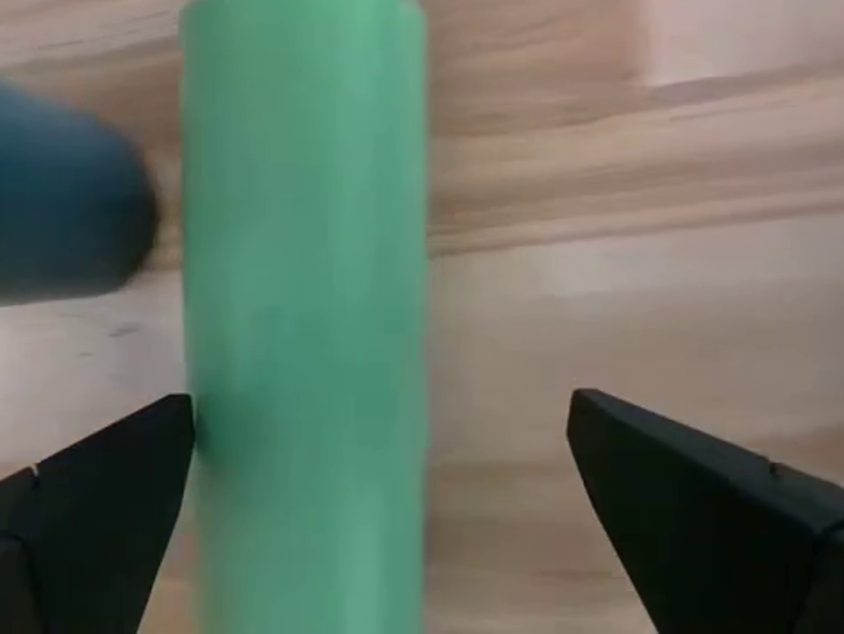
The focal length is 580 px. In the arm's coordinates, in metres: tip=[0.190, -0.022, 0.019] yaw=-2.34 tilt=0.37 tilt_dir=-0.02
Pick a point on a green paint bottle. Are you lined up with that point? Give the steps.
Green paint bottle: pixel (300, 297)
Spot straight below the gripper: (395, 408)
Offset right in the picture ~ -0.016 m
Offset up in the picture ~ 0.021 m
Picture right, in the arm's axes = (cos(yaw), sin(yaw)) = (cos(-2.34), sin(-2.34)) = (-0.696, -0.718)
Picture up, in the arm's axes = (-sin(yaw), cos(yaw)) = (0.718, -0.696)
Move = offset right * picture right + offset up * picture up = -0.016 * (-0.696, -0.718) + 0.021 * (0.718, -0.696) = (0.026, -0.003) m
New position = tip + move = (0.190, -0.022) + (0.026, -0.003) = (0.216, -0.025) m
Distance to move = sqrt(0.026**2 + (-0.003)**2) = 0.026 m
Lined up (within 0.02 m)? 0.026 >= 0.02, so no
